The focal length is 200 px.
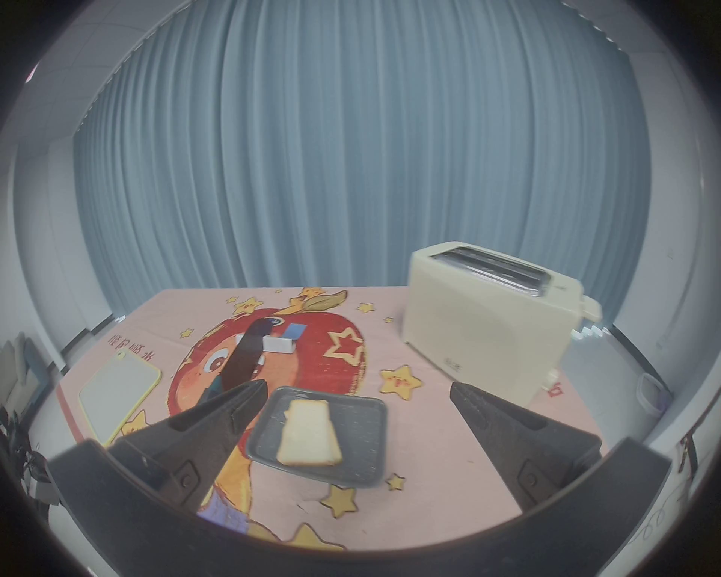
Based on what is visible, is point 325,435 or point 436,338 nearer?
point 325,435

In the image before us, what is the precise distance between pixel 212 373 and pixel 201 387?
0.104 feet

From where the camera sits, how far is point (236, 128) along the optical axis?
707mm

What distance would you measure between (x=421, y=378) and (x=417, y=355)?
0.149 feet

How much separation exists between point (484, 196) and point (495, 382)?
0.929m

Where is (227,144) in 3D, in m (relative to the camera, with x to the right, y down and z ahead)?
(-0.671, -0.729, 0.723)

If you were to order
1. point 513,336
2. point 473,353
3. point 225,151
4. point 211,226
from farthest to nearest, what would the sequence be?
point 211,226 > point 225,151 > point 473,353 > point 513,336

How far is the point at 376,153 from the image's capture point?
0.761m

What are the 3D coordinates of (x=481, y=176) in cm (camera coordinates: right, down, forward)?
(56.9, -52.9, 75.0)

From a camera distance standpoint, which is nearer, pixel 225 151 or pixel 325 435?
pixel 325 435

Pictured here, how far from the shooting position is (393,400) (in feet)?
0.770

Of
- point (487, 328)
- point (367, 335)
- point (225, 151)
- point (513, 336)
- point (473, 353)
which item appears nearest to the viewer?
point (513, 336)

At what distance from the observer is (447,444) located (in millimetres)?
173

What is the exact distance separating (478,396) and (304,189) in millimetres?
994

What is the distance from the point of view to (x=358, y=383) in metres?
0.262

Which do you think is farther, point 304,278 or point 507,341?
point 304,278

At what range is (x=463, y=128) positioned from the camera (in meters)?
0.664

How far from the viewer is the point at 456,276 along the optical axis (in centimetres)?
21.5

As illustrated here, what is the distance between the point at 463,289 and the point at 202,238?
1.376 meters

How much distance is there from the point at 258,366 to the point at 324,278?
81.7cm

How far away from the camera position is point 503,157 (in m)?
0.682

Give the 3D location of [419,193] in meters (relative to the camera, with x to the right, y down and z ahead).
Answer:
(0.276, -0.447, 0.839)

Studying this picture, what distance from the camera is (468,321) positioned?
211 millimetres
